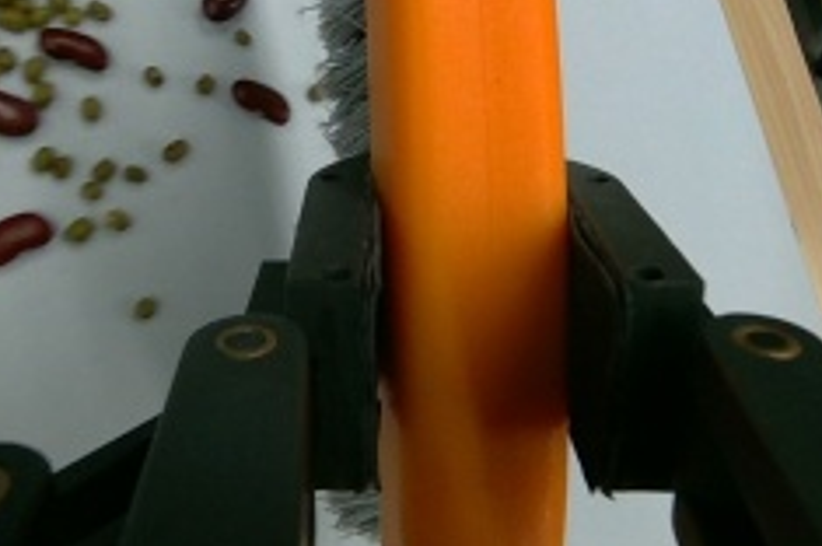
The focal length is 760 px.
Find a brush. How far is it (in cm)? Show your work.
Pixel: (463, 15)
Endpoints: (373, 174), (565, 166)
Size in the image = √((565 − 373)² + (174 − 166)²) = 192 px
Physical size ≈ 2.2 cm
Distance = focal length × physical size / size in the image = 760 × 2.2 / 192 = 8.7 cm
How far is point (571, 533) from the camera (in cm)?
21.7
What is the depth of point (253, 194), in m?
0.184
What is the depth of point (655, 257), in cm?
7.8
